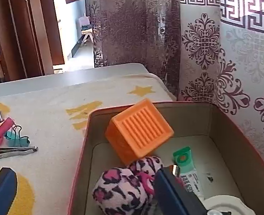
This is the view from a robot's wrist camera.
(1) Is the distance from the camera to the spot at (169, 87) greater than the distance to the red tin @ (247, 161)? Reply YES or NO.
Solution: YES
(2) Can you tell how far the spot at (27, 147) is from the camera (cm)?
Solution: 30cm
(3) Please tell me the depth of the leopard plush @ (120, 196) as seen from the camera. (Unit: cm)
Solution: 18cm
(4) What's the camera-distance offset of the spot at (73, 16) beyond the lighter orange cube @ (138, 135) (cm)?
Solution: 300cm
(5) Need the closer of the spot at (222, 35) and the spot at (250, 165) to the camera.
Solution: the spot at (250, 165)
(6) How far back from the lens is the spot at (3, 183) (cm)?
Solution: 9cm
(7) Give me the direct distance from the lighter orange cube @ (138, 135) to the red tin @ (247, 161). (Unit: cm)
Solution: 13cm
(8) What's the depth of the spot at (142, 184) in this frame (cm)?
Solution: 20cm
